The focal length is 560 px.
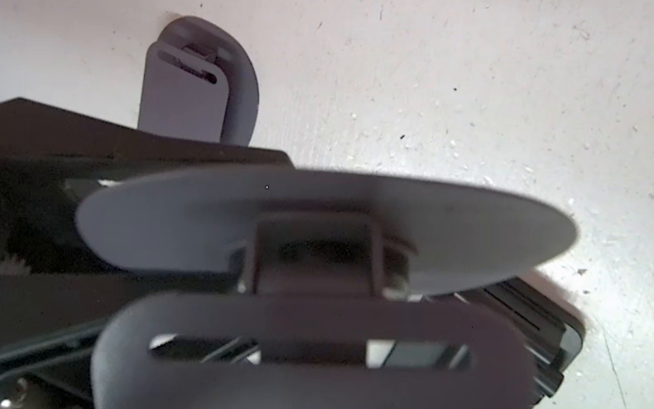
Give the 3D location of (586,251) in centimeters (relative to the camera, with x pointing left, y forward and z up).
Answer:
(-11.8, 25.9, -1.8)

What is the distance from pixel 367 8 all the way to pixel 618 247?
0.154 metres

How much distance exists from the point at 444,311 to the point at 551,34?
189 millimetres

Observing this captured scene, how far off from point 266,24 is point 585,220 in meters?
0.184

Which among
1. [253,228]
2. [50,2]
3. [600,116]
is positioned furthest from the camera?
[50,2]

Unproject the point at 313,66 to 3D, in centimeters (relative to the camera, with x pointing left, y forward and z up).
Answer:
(0.8, 29.1, 7.0)

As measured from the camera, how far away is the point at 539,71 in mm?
241

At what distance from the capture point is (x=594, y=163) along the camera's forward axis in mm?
244

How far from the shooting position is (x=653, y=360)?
0.262 meters

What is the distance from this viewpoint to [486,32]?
0.804 ft

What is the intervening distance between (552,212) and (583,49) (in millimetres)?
162

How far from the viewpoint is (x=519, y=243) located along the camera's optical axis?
0.326ft

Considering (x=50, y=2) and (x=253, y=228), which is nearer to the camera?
(x=253, y=228)

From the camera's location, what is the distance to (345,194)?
0.291 feet

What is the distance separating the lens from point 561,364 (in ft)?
0.897

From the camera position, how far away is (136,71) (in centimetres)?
35.9

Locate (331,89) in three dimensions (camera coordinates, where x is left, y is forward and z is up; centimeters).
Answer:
(-0.2, 29.1, 5.8)

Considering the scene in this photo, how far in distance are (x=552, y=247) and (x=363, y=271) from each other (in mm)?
38

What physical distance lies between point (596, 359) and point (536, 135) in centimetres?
10.5

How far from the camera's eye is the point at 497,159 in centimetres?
26.2

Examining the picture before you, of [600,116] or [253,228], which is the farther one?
[600,116]

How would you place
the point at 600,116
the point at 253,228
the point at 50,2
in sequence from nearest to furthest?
the point at 253,228 → the point at 600,116 → the point at 50,2
